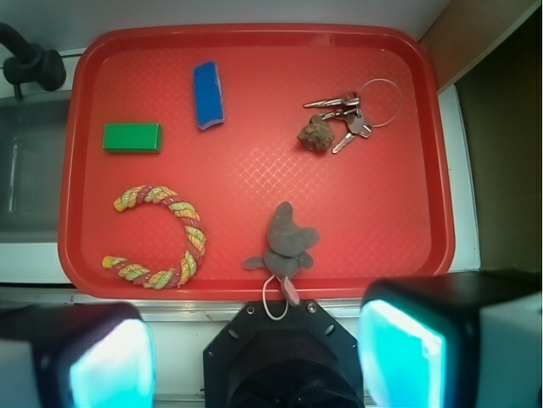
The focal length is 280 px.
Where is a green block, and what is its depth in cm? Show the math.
Pixel: (132, 138)
Opposite edges: (103, 138), (162, 138)
Apparent size = 162 - 103 = 59 px
Actual size ~ 6.3 cm
Depth = focal length * actual size / apparent size = 280 * 6.3 / 59 = 29.9 cm
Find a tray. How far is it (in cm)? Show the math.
Pixel: (254, 48)
Opposite edges: (64, 163), (445, 163)
Apparent size = 445 - 64 = 381 px
Actual size ~ 40.3 cm
Depth = focal length * actual size / apparent size = 280 * 40.3 / 381 = 29.6 cm
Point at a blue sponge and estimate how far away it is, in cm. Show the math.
Pixel: (208, 94)
Opposite edges: (194, 96), (221, 94)
Apparent size = sqrt((221 - 194)**2 + (96 - 94)**2) = 27 px
Actual size ~ 2.9 cm
Depth = focal length * actual size / apparent size = 280 * 2.9 / 27 = 30.1 cm
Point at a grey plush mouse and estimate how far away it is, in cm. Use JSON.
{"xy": [288, 240], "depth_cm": 24.7}
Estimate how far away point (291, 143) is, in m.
0.300
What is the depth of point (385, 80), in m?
0.307
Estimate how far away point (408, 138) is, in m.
0.301
